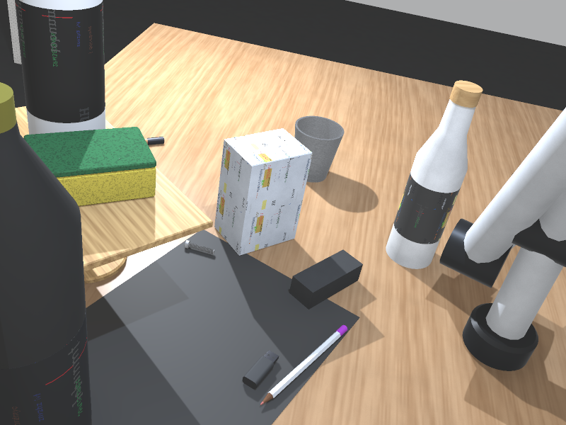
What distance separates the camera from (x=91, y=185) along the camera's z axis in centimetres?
53.2

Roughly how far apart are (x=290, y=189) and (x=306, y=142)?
15.1 centimetres

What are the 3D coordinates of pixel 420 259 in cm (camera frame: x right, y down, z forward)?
(16.9, 5.8, 73.0)

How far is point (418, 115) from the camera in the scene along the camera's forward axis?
1.114 m

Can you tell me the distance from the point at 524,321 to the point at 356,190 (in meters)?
0.331

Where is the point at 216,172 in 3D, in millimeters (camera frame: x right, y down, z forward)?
(-95, -57, 847)

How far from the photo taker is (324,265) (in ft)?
2.216

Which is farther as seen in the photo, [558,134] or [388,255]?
[388,255]

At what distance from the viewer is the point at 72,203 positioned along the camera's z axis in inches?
13.74

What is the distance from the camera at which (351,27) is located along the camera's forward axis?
4.173 meters

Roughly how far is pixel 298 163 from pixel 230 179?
3.15 inches

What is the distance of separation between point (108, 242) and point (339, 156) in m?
0.505

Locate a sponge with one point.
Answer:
(99,163)

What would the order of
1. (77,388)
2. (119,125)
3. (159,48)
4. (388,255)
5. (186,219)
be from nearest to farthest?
(77,388)
(186,219)
(388,255)
(119,125)
(159,48)

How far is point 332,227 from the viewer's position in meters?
0.782

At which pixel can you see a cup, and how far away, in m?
(318, 145), 0.819 m

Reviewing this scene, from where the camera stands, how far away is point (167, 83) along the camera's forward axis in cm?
105.8

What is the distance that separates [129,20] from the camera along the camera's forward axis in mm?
3614

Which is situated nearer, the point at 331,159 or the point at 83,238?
the point at 83,238
